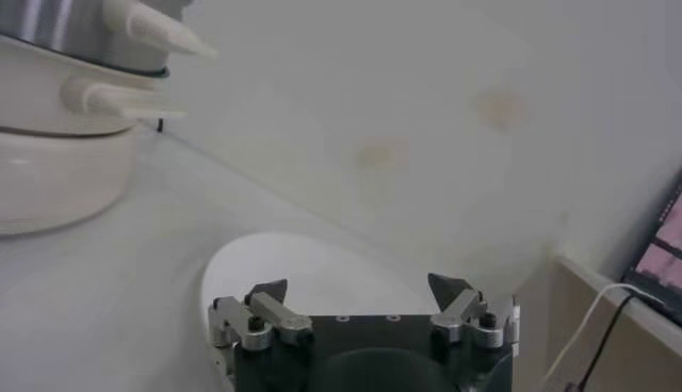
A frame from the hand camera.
Judging from the image, how far is the surface at (x=116, y=350) from the surface at (x=640, y=102)? [inches] -> approximately 31.6 inches
Where along the depth axis is the surface at (x=640, y=102), counting from the camera? [inches] -> approximately 23.5 inches
depth from camera for the surface at (x=351, y=44)
[inches] -> approximately 23.1 inches
Give the depth of the surface at (x=116, y=350) relative to the camera. [inches] -> approximately 9.0 inches
Looking at this photo, what's the depth of the surface at (x=553, y=283)? [inches] -> approximately 26.1 inches
What distance separates the surface at (x=351, y=44) from the surface at (x=556, y=305)? [inches] -> approximately 23.6 inches
How far from the camera would you say the surface at (x=556, y=305) is? [inches] -> approximately 25.4 inches
Depth to the surface at (x=277, y=87), please. [inches] -> approximately 23.9 inches
